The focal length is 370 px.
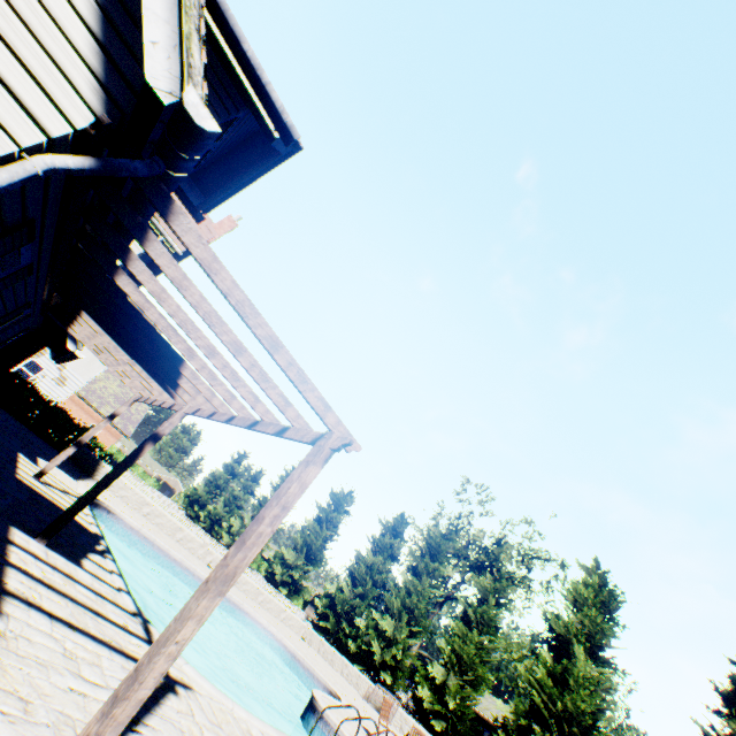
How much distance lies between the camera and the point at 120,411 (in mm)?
10609

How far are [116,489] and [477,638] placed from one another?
74.9 ft

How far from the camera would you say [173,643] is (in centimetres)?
279

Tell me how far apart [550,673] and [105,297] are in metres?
26.7

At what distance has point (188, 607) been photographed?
2.95m

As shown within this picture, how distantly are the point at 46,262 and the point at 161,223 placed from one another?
295 inches

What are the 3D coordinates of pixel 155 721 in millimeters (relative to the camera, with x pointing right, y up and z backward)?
(-2232, -3720, -3871)

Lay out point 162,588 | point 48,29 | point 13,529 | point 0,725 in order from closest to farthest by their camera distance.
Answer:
point 48,29, point 0,725, point 13,529, point 162,588

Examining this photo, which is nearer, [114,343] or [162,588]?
[114,343]

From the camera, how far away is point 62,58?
7.50 ft

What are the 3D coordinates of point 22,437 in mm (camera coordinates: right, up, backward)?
(-12809, -2579, -13641)

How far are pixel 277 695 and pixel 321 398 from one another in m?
19.4

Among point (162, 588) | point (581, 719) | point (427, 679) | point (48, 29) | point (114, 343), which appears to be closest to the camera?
point (48, 29)

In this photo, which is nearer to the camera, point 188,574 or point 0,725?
point 0,725

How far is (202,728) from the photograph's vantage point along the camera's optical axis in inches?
176

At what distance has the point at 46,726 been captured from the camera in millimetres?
2771

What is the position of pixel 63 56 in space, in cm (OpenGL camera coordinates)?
(-189, 194, -229)

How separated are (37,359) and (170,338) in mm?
25952

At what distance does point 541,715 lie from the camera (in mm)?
19688

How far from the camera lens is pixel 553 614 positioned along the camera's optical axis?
843 inches

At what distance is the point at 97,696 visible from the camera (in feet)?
11.6

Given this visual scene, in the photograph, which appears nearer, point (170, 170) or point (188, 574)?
point (170, 170)

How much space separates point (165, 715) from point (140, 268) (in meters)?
4.99
